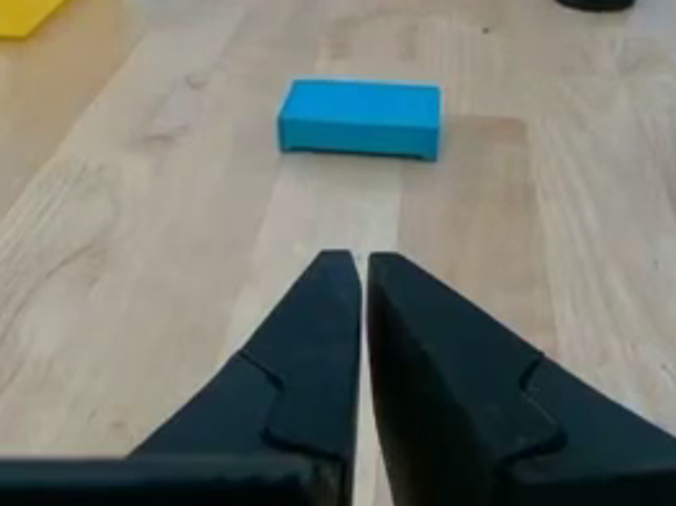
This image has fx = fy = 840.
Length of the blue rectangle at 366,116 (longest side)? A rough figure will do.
Around 6 centimeters, longest side.
